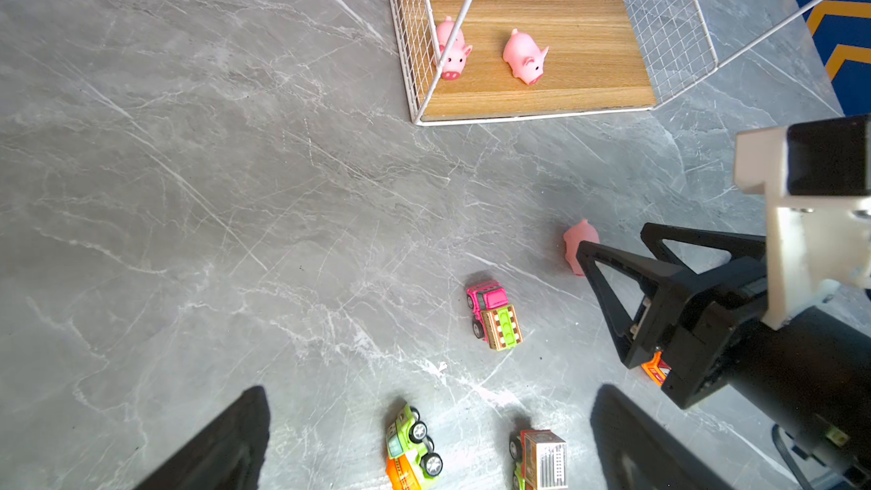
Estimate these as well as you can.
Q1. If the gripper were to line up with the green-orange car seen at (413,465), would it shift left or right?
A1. left

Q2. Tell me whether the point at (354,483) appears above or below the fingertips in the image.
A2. below

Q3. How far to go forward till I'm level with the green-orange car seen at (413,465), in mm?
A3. 74 millimeters

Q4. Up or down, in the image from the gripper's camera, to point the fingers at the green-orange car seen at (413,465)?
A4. down

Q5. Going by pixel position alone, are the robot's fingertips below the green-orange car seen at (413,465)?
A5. no

